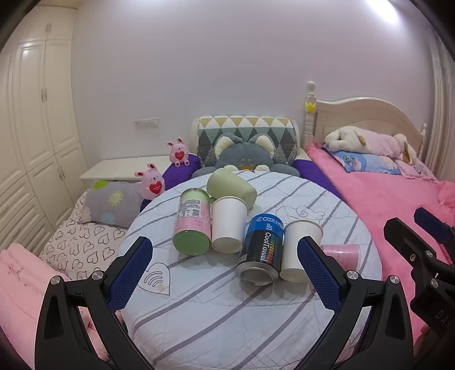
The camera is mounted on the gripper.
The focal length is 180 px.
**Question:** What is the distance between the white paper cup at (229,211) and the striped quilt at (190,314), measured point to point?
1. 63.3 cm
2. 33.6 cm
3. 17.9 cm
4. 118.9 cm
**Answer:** 3

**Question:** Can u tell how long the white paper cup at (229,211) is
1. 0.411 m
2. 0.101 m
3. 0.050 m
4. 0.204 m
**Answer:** 2

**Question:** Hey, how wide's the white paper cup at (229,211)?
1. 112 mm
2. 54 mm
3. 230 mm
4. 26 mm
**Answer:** 2

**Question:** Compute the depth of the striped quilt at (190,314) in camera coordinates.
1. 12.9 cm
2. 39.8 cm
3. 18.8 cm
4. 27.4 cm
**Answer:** 3

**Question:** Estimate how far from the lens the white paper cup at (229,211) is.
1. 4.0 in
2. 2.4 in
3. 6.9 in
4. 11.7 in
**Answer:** 4

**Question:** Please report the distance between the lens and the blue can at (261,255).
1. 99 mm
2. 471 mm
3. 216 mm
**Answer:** 3

